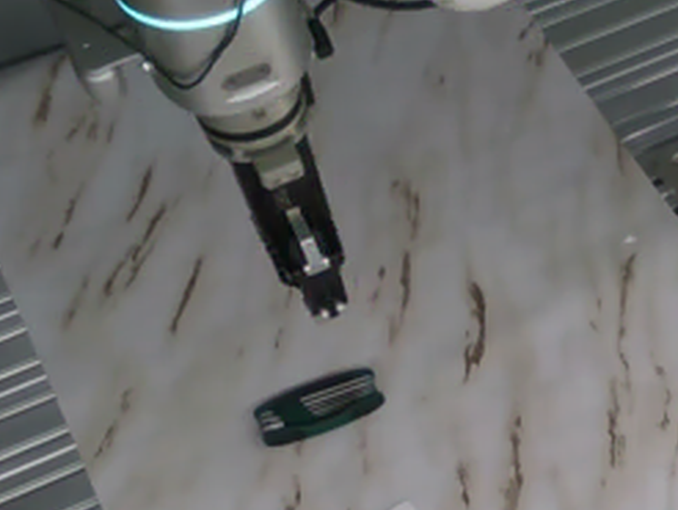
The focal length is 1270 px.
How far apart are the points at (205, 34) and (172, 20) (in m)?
0.019
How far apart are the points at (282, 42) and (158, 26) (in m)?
0.070
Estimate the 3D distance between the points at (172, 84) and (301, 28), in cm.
8.3
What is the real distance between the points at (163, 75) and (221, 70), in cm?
4.3
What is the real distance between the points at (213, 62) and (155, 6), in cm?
4.6
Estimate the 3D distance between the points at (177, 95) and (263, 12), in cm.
8.2
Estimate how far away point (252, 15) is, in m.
0.709
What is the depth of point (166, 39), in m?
0.720
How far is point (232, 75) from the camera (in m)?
0.733
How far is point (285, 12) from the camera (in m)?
0.734
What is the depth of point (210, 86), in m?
0.739
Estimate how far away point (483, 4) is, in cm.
66.1
